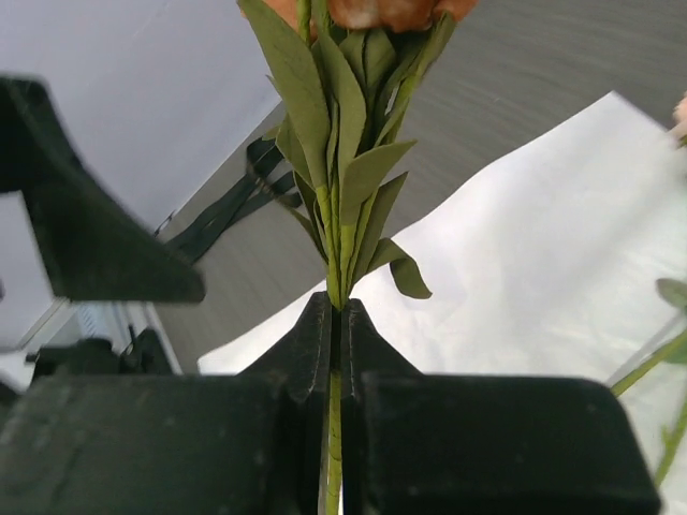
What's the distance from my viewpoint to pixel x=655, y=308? 30.7 centimeters
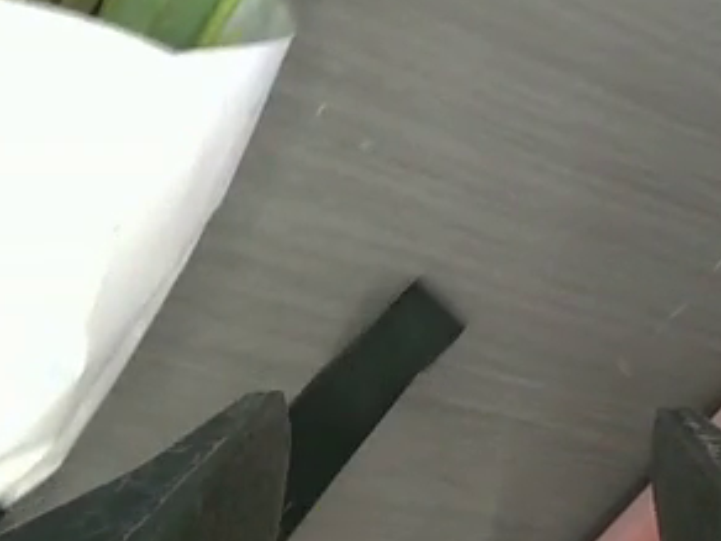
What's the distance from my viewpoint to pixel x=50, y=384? 27.3 centimeters
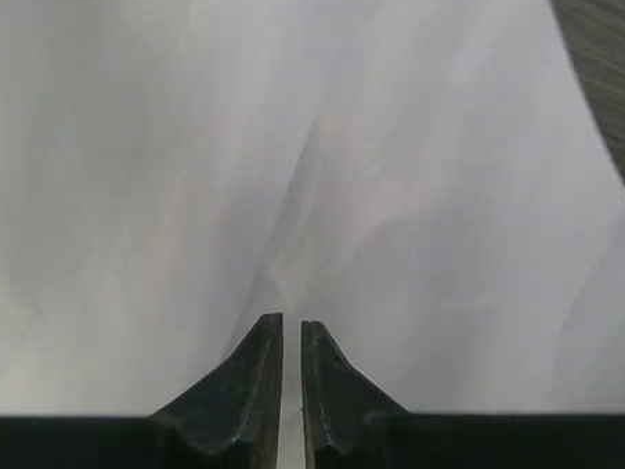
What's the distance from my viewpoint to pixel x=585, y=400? 22.6 centimeters
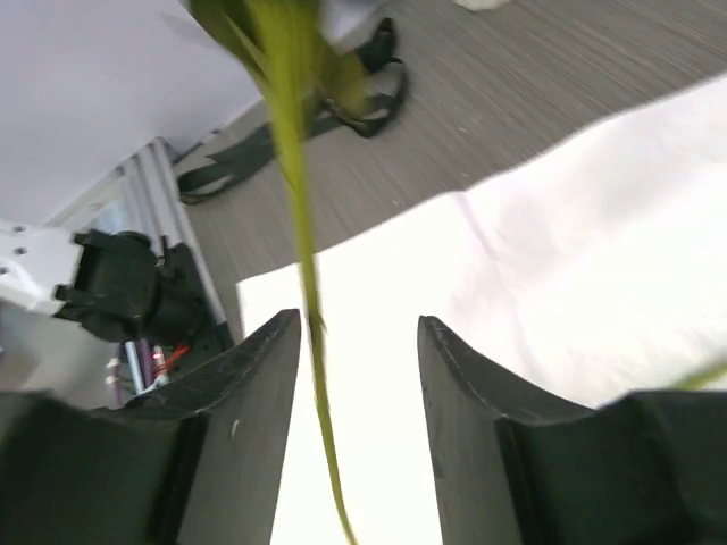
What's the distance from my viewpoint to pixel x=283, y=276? 46.3 centimeters
